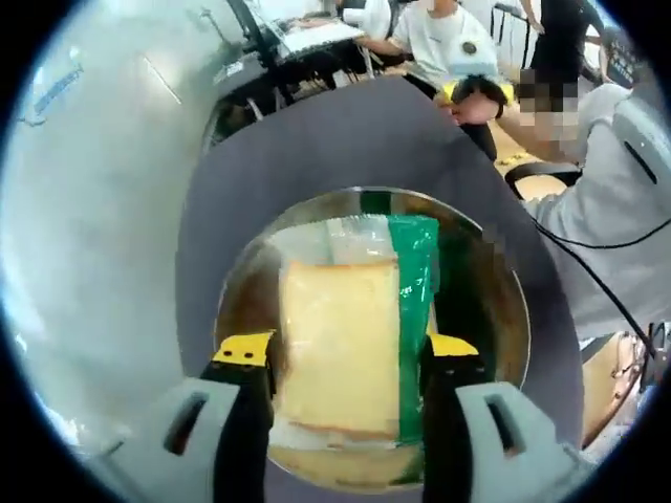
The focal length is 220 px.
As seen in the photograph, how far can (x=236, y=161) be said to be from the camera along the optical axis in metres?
0.546

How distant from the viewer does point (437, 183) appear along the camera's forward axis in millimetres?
333

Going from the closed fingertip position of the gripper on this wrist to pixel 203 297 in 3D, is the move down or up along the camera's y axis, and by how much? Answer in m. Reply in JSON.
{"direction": "down", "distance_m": 0.058}

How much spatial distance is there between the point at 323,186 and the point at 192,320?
39.4 centimetres

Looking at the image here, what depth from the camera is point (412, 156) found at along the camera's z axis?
368 millimetres

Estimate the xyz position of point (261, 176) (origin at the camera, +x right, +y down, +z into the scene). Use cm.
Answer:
(-18.7, -15.8, 47.2)

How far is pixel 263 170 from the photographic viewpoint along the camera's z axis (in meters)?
0.480

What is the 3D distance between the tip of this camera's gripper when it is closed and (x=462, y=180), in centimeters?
33.0

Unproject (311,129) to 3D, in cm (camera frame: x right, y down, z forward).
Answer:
(-7.5, -28.3, 48.8)

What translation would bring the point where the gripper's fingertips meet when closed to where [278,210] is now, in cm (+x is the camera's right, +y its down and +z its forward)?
(-12.0, -11.8, 28.5)

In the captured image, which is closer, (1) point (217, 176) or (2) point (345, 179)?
(2) point (345, 179)

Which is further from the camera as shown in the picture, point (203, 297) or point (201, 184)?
point (201, 184)

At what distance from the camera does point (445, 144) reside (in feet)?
1.202

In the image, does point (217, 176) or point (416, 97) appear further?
point (217, 176)

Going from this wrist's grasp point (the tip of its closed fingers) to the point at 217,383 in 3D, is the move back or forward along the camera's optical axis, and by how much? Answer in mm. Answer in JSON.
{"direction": "back", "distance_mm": 67}

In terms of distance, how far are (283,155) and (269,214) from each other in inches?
6.42

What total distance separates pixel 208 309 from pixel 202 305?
2.2 cm

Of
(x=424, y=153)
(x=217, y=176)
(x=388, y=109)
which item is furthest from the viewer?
(x=217, y=176)

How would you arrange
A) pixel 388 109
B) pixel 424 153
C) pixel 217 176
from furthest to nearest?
pixel 217 176
pixel 388 109
pixel 424 153

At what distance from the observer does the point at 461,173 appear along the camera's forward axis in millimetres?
332

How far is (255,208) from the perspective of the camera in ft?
1.428

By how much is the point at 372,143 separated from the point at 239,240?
32.9cm

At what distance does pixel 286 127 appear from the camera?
1.748ft

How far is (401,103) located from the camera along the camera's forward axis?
450 millimetres

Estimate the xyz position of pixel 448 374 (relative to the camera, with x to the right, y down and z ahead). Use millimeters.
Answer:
(38, 47, 63)

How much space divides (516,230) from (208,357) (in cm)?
58.5

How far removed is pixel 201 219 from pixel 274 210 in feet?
0.810
